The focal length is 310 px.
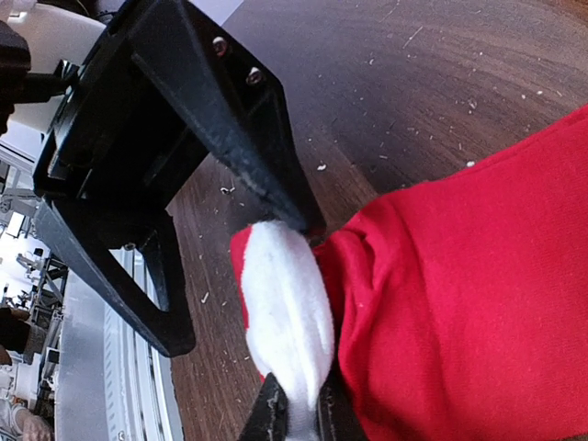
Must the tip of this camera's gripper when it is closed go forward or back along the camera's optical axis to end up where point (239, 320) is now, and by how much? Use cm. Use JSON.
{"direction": "forward", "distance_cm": 5.6}

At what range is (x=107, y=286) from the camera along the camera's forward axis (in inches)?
3.43

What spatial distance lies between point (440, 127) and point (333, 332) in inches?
3.42

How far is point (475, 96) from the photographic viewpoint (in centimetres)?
10.4

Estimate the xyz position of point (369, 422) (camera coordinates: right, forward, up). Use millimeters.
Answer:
(20, 75, -58)

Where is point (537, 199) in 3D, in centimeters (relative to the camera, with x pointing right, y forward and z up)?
(6.9, 7.2, 0.5)

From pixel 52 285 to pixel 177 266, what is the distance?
2846 mm

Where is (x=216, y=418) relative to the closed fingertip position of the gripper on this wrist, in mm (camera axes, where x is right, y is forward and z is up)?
(-43, 40, -47)

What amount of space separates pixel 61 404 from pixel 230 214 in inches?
20.76

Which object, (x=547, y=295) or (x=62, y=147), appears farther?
(x=62, y=147)

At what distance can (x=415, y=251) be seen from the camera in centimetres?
9.0

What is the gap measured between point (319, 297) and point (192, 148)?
0.085 metres

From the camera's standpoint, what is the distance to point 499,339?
66mm

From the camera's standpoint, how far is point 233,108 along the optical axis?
0.245 feet

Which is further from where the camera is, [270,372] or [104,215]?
[104,215]

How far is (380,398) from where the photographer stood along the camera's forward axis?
0.074m

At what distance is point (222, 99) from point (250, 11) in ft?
1.349

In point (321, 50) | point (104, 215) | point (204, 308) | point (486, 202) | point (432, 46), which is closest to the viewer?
point (486, 202)

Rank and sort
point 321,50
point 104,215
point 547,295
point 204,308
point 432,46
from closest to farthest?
point 547,295, point 104,215, point 432,46, point 204,308, point 321,50

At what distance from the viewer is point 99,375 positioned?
0.259 metres

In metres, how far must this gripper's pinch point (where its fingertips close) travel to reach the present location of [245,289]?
0.037

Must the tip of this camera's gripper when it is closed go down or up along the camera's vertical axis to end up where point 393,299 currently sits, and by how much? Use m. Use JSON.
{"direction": "up", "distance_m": 0.031}

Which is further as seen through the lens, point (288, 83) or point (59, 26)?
point (288, 83)

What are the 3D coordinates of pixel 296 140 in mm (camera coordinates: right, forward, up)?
(-1, 173, 44)

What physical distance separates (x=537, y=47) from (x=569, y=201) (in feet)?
0.239

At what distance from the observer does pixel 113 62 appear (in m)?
0.078

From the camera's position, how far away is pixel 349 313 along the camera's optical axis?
0.086 metres
